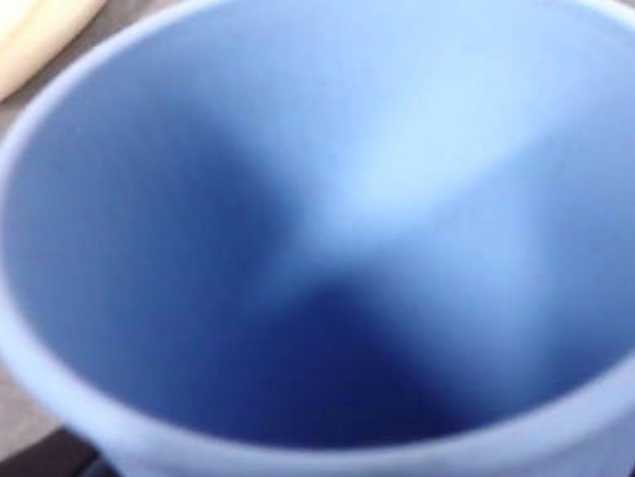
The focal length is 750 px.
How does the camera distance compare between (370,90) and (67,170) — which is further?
(370,90)

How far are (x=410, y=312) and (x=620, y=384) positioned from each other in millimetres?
77

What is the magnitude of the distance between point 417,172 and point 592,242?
30 millimetres

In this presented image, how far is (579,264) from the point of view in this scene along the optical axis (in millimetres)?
104

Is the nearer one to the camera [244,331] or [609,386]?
[609,386]

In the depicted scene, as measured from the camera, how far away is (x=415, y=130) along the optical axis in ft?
0.373

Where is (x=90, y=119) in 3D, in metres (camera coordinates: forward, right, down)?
(0.092, -0.027, -0.014)

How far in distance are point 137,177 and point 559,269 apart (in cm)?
6.1

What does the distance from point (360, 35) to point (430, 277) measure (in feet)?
0.141

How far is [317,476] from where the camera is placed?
0.182 ft

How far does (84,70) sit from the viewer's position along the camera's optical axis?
0.091 metres

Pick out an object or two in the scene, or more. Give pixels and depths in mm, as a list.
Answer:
- cup (362,284): 130 mm

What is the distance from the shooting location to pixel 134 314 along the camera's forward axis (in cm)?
10.0

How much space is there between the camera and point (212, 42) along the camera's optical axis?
102 mm

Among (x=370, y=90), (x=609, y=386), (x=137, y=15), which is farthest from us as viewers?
(x=137, y=15)

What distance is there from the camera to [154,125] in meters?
0.100

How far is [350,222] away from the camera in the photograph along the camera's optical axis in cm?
12.4

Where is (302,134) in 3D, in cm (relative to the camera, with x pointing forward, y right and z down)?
(11.4, -0.2, -1.6)
